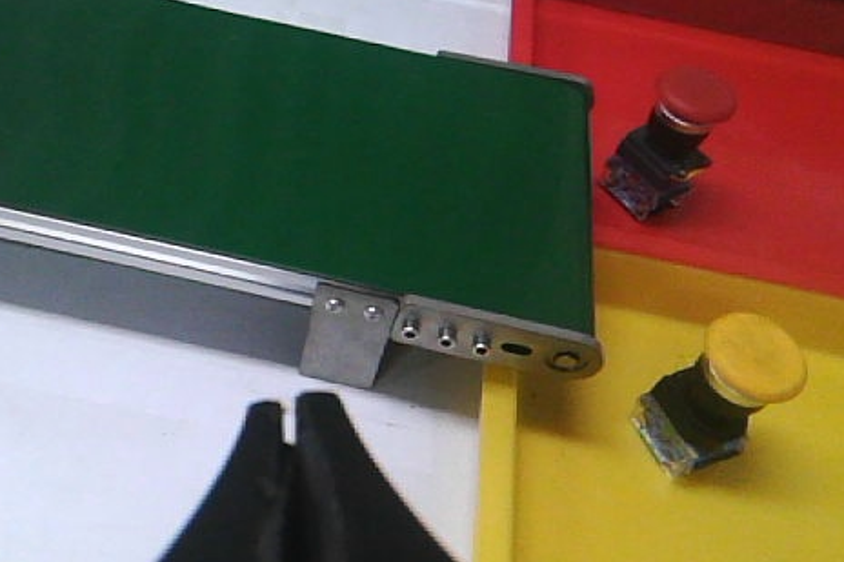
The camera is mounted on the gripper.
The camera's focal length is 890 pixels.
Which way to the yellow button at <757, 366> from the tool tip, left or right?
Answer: Right
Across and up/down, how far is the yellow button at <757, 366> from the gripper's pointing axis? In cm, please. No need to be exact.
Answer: 18 cm right; 10 cm down
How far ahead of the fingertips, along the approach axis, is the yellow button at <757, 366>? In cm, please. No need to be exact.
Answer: Approximately 20 cm
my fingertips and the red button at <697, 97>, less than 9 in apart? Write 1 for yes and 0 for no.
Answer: 0
